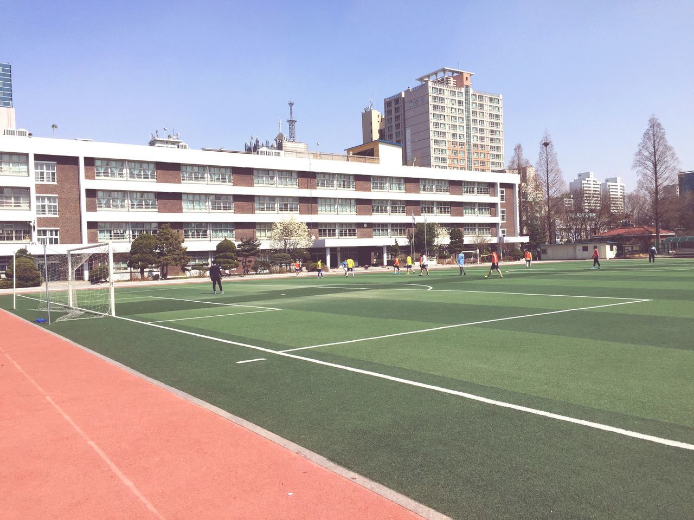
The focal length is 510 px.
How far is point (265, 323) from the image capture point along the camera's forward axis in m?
15.5

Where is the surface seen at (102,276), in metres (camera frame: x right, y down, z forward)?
(-22.51, 1.52, 46.72)

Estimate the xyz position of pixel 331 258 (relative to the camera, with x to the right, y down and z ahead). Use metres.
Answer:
(-2.43, -0.21, 76.94)

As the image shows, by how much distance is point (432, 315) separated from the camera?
1583 cm

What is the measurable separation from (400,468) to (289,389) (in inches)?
130

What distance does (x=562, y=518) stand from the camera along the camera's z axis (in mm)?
3768

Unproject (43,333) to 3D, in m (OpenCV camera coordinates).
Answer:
(-9.17, 2.22, 15.33)

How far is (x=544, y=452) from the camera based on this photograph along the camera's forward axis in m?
4.95

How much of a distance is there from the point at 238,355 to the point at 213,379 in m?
2.03

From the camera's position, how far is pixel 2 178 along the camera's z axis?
52.2 m

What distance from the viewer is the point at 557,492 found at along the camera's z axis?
413 cm

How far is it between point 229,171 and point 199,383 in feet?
207

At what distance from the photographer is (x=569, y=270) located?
4412cm

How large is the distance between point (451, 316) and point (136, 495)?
12.2 m

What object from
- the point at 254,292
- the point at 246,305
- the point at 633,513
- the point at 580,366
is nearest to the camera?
the point at 633,513

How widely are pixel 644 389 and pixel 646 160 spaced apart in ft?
277

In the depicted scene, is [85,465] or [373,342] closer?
[85,465]

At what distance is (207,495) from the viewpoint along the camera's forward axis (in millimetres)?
4371

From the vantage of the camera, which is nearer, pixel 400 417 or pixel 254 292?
pixel 400 417

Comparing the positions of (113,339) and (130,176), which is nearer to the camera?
(113,339)

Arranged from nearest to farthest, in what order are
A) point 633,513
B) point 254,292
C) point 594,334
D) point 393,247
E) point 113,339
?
point 633,513, point 594,334, point 113,339, point 254,292, point 393,247

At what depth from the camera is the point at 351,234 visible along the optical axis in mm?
78062

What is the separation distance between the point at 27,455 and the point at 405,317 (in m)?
11.4
